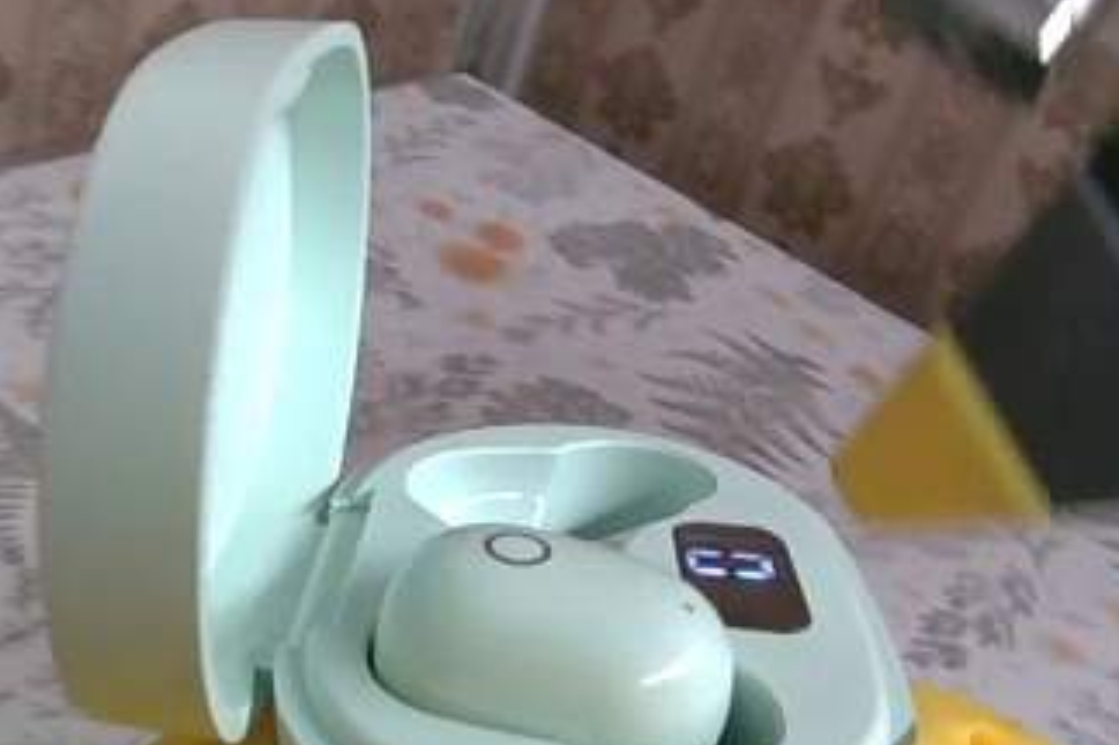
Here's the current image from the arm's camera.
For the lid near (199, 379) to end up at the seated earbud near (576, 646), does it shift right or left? right
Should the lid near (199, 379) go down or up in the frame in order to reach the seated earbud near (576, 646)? down
